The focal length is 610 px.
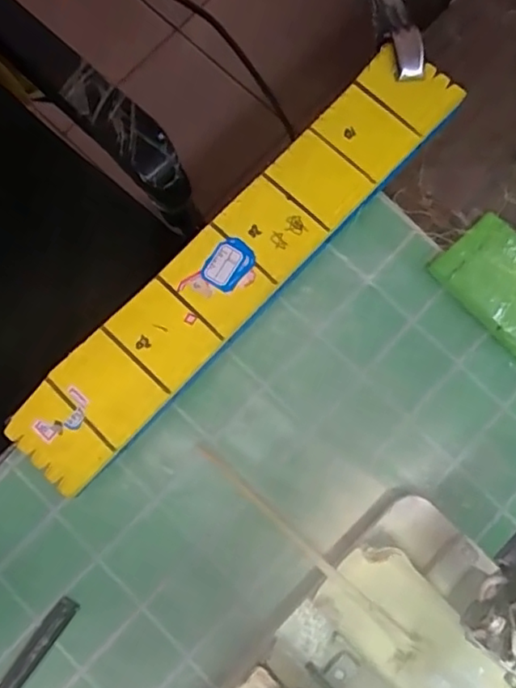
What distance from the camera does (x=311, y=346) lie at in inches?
15.11

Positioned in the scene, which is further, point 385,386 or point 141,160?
point 141,160

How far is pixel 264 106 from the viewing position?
116.3 cm

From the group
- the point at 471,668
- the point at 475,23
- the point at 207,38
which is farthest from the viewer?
the point at 207,38

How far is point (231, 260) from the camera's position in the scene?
366mm

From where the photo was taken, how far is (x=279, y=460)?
1.225 ft

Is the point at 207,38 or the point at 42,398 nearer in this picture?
the point at 42,398

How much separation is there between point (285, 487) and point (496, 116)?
0.285m

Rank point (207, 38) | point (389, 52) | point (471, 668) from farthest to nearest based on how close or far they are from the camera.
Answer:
point (207, 38) > point (389, 52) > point (471, 668)

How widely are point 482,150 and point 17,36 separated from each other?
35.9 centimetres

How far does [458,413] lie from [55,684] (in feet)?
0.939

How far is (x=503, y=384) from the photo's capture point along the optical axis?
0.378m

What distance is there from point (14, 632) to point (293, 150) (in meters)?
0.334

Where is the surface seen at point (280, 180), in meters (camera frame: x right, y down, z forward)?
(0.014, -0.102, 0.375)

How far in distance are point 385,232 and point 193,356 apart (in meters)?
0.150

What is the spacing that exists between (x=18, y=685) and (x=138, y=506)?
118 mm

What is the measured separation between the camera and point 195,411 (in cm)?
37.8

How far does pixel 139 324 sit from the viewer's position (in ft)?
1.188

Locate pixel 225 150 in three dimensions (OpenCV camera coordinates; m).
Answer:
(-0.070, -0.414, 1.283)

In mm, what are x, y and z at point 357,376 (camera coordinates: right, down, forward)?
(62, 20, 381)

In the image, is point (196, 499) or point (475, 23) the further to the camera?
point (475, 23)

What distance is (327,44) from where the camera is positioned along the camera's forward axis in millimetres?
1474

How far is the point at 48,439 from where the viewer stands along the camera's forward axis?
353 mm
